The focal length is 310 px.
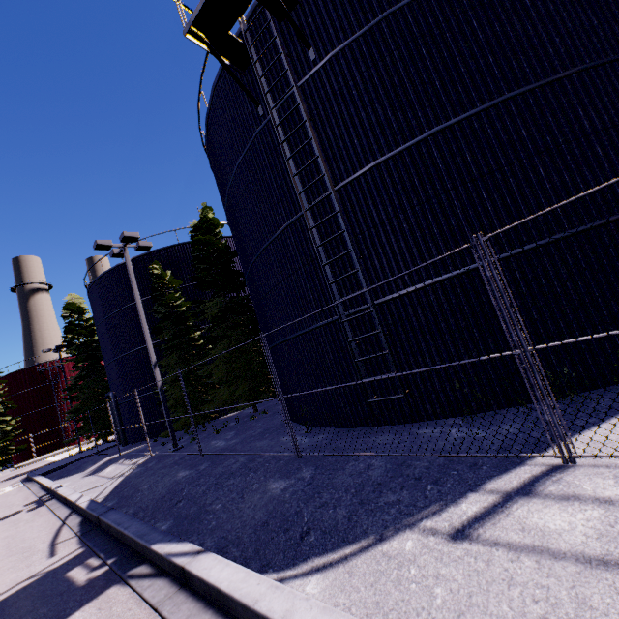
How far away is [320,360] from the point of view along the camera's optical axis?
8.99 metres

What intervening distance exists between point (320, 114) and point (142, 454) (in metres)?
17.1

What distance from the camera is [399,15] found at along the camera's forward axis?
23.2 feet

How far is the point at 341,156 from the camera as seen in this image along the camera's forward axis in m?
7.78

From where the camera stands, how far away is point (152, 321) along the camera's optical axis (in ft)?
68.9

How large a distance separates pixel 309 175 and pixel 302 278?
2.79m

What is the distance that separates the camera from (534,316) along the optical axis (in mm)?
6145

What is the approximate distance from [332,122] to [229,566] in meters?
9.02

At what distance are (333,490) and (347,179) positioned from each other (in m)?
6.83

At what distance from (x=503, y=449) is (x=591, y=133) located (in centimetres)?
635

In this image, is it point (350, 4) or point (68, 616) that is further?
point (350, 4)

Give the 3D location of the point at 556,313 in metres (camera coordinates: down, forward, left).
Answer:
(0.08, 6.04, -4.82)

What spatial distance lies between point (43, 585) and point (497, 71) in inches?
520

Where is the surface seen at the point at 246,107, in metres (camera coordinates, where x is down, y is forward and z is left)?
(-6.33, 9.71, 1.99)

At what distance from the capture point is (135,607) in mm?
4066

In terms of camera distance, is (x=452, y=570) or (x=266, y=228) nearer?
(x=452, y=570)

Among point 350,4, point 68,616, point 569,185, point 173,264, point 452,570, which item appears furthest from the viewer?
point 173,264

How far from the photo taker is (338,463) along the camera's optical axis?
20.7 feet

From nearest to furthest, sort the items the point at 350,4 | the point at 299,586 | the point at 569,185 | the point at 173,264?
1. the point at 299,586
2. the point at 569,185
3. the point at 350,4
4. the point at 173,264

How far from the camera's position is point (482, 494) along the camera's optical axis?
13.0ft

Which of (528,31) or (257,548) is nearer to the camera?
(257,548)

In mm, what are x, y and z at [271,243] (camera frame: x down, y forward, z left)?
(-2119, 9898, 1222)

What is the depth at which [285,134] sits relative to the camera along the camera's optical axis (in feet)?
28.7
